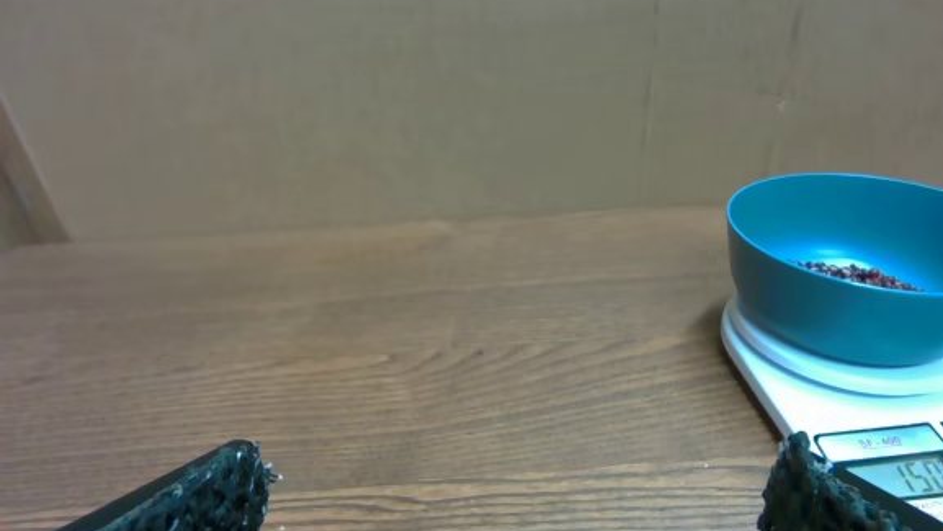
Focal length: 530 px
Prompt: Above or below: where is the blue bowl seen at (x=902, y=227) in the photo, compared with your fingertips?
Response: Above.

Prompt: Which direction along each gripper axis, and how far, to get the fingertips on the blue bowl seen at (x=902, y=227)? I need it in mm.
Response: right 269, down 57, forward 286

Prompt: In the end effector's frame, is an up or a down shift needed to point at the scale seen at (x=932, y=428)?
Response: down

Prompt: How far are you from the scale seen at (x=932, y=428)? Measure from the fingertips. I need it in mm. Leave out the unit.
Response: 298

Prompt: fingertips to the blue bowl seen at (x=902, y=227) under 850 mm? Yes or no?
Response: Yes.

